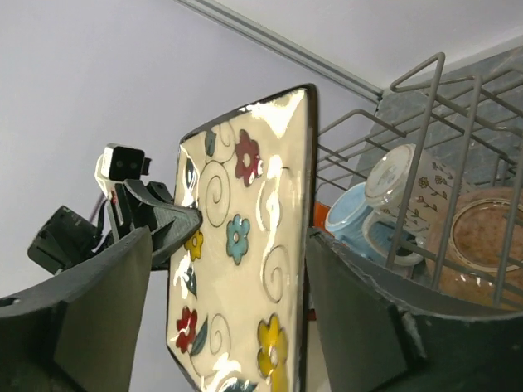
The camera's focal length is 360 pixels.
Am I to the right of the speckled tan glazed bowl @ x=478, y=224, meaning I should slide left?
No

remaining fingertip advance to the white patterned mug @ x=388, y=181?
19.0 centimetres ahead.

Where does the white patterned mug @ x=388, y=181 sit laterally compared with the fingertips?
18.1 centimetres to the right or so.

left or right of the jaws: the smooth light-blue mug @ x=351, y=222
Going by the photo, right.

How far does the TCP still need to travel forward to reach the level of the speckled tan glazed bowl @ x=478, y=224?
9.3 centimetres forward.

